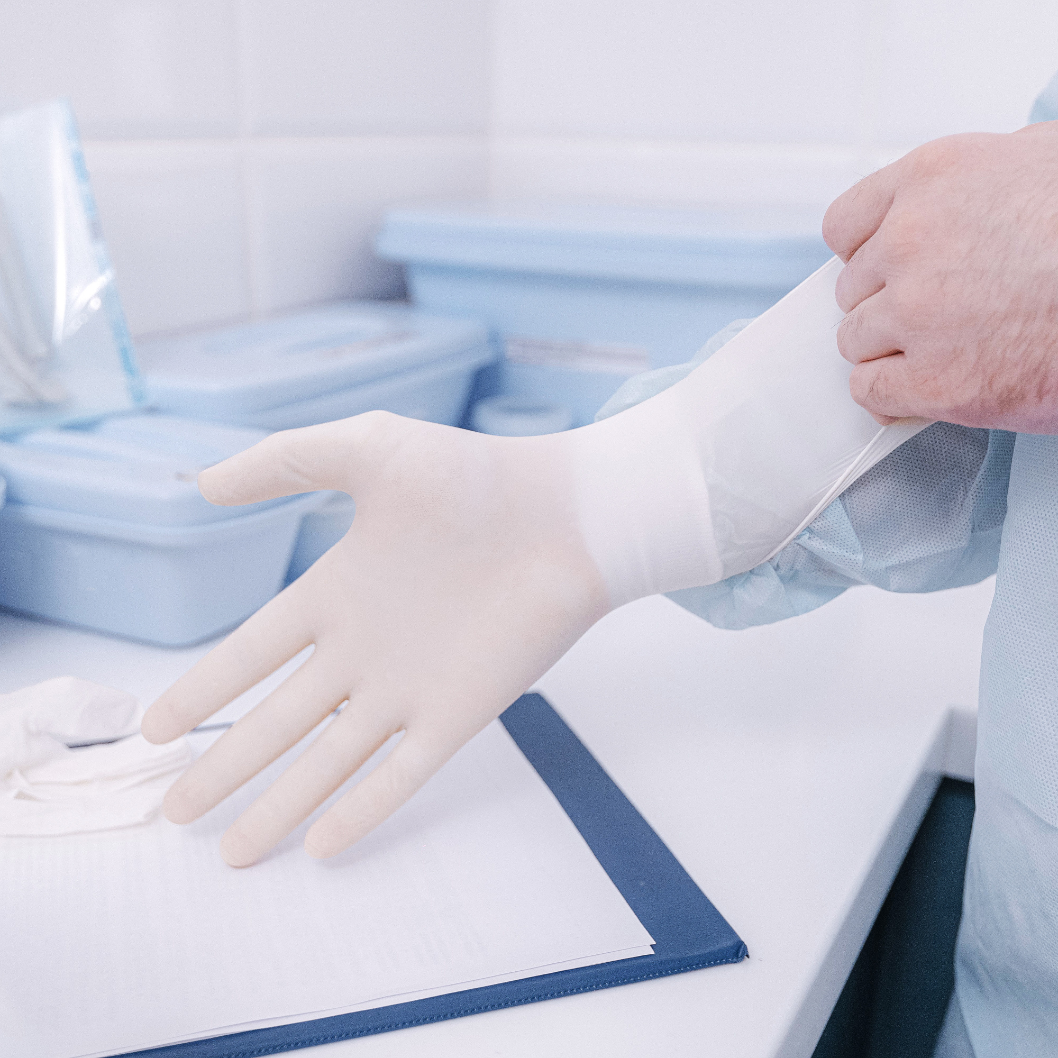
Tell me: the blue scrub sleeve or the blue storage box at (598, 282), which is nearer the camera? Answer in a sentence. Between the blue scrub sleeve and the blue storage box at (598, 282), the lens is nearest to the blue scrub sleeve.
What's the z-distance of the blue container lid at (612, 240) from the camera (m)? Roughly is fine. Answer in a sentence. In this image, the depth of the blue container lid at (612, 240) is roughly 0.97 m.
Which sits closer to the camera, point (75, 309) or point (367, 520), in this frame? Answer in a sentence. Looking at point (75, 309) and point (367, 520), the camera sits closer to point (367, 520).
